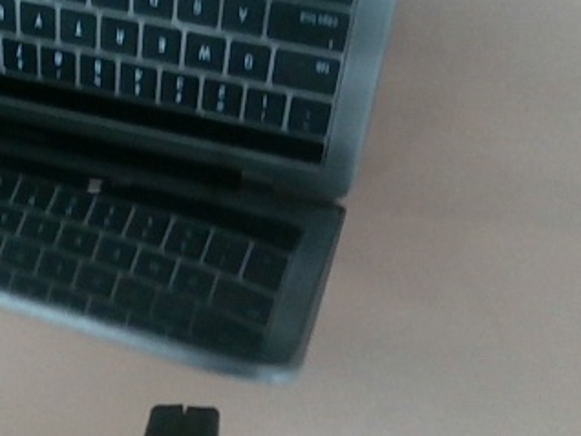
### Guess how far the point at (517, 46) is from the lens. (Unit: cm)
The point at (517, 46) sits about 27.2 centimetres away.

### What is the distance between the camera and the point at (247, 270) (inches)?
The depth is 10.9 inches.

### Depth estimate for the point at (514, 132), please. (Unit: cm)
The depth is 28.8 centimetres.

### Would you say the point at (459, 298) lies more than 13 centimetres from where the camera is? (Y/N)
Y

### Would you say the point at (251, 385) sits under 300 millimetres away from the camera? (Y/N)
N

